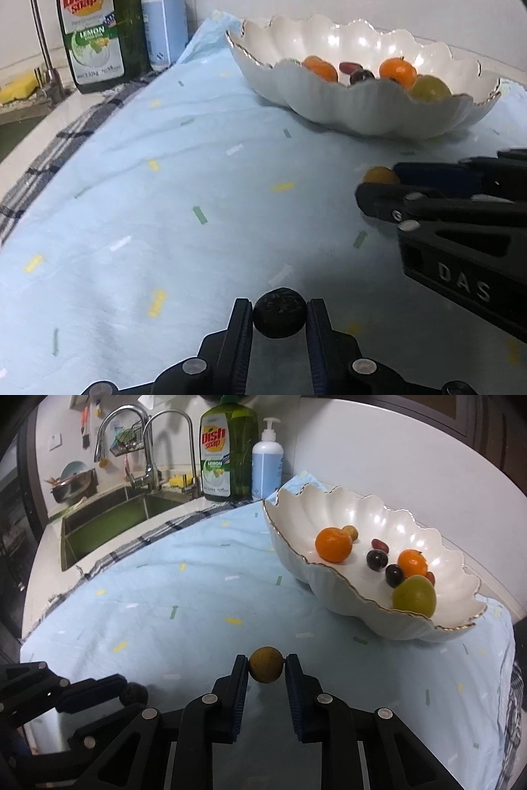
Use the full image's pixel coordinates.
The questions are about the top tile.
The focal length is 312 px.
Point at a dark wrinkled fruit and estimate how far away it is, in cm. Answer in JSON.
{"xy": [280, 314], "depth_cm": 11.6}
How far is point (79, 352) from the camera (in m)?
0.12
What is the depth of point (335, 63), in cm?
36.4
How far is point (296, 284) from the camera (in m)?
0.16
